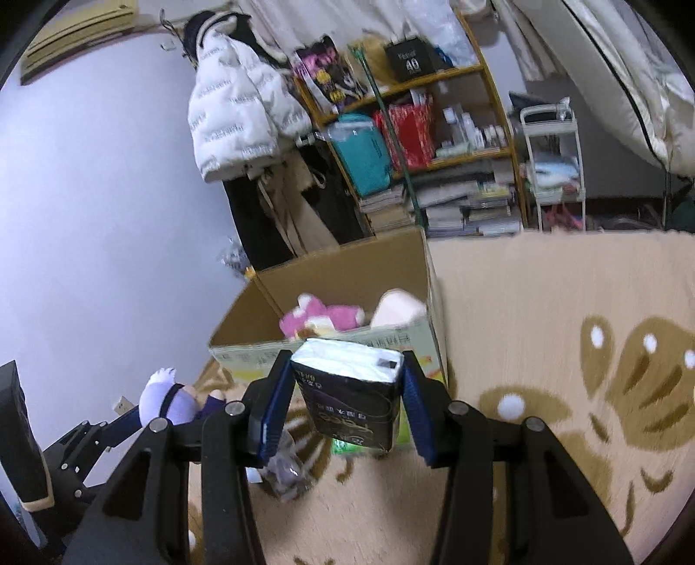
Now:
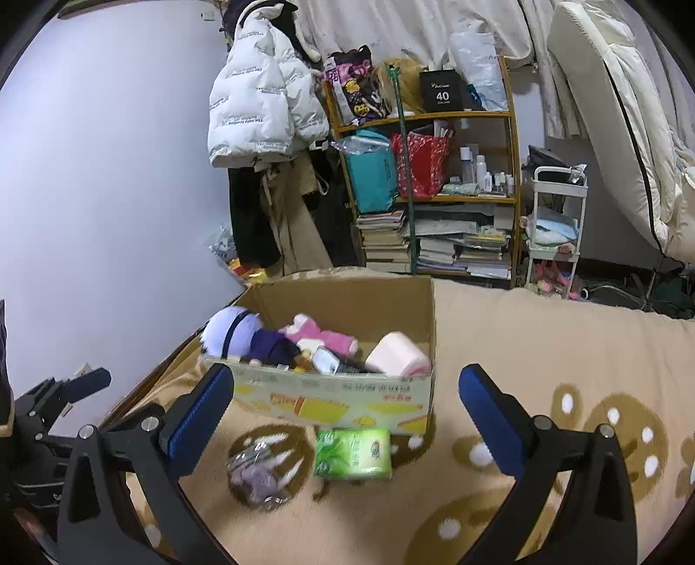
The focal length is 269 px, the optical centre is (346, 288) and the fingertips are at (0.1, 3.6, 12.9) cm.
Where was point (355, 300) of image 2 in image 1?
[352, 267]
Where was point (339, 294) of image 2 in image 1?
[335, 266]
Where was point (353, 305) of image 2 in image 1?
[351, 274]
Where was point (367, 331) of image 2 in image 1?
[370, 298]
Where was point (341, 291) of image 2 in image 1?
[337, 263]
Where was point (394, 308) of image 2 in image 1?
[390, 267]
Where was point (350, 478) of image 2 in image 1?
[371, 452]
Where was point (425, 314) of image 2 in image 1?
[420, 265]
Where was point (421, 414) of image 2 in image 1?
[433, 368]
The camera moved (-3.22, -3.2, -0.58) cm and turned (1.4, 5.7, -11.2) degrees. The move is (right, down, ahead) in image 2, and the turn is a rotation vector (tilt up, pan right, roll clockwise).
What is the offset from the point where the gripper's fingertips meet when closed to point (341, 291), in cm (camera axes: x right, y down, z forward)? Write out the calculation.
In image 1: (337, 263)
Lens distortion: small
Corrected for the turn = (337, 263) rotated by (-1.4, -5.7, 11.2) degrees = (315, 266)
Disparity in x = 315 − 341 = -26 px
Pixels from centre = 315 − 346 = -31 px
Depth = (focal length × move right − pixels from centre × move ahead) / disparity = (269 × (-3.22) − (-31) × (-0.58)) / (-26) = (-866.18 − 17.98) / (-26) = -884.16 / (-26) = 34.0 cm
Right of the camera = (x − centre x) × depth / focal length = (341 − 346) × 34.0 / 269 = -0.6 cm
Down from the camera = (y − centre y) × depth / focal length = (291 − 288) × 34.0 / 269 = 0.4 cm
Offset = (right, down, depth) − fingertips = (-0.6, 0.4, 34.0) − (0.1, 3.6, 12.9) = (-0.7, -3.2, 21.1) cm
Between the fingers? no
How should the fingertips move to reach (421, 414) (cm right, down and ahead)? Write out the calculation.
In image 1: (433, 368)
Lens distortion: too large to triangulate
Depth ≈ 22.2 cm
Right of the camera ≈ 6.9 cm
Down from the camera ≈ 11.6 cm
Offset = (right, down, depth) − fingertips = (6.9, 11.6, 22.2) − (0.1, 3.6, 12.9) = (6.8, 8.0, 9.3) cm
Between the fingers? no
